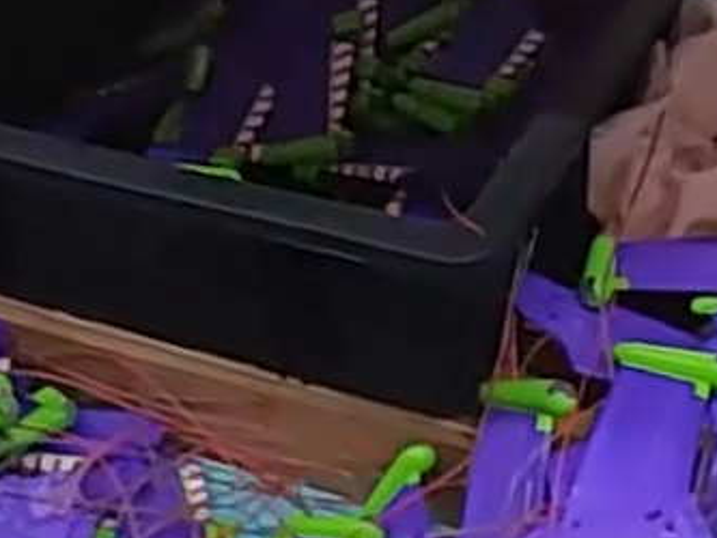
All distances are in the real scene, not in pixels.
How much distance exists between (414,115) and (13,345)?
0.650 ft

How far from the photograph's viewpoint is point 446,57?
646 millimetres

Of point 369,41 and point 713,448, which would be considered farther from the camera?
point 369,41

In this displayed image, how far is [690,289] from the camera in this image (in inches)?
19.66

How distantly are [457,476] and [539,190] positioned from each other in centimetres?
11.2

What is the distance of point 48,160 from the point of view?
0.49 metres

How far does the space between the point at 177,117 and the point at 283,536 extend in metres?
0.21

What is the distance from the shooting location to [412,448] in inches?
20.35

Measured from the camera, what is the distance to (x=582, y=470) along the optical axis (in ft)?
1.50

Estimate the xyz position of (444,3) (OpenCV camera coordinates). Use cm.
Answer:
(4.1, -12.5, 64.7)

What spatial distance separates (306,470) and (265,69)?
0.634 feet

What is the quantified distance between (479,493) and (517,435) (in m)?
0.03

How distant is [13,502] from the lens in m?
0.52

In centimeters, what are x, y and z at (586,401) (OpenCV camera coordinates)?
(7.9, 4.6, 47.0)

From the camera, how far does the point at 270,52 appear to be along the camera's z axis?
2.122 feet

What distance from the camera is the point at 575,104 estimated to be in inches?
19.25

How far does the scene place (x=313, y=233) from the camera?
458 millimetres

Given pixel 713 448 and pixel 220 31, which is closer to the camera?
pixel 713 448

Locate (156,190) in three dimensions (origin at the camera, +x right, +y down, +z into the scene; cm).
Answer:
(-6.7, -2.6, 46.6)

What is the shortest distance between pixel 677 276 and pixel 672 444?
0.08 metres
